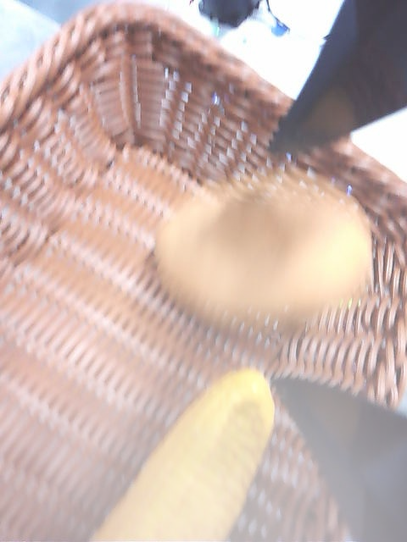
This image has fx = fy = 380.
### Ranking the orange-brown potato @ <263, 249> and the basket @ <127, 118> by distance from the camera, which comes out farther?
the basket

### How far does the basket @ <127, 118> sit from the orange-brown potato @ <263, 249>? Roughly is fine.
12 cm

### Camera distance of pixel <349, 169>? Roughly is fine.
21 cm

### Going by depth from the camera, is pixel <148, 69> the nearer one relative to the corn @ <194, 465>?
no

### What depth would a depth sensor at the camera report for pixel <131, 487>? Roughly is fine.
17 cm

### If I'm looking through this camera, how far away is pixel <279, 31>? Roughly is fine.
40 cm

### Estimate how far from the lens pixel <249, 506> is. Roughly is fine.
19 cm

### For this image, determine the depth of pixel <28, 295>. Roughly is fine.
19 cm

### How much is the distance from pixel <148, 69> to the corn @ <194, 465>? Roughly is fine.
20 cm

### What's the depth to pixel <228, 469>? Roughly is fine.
16 cm

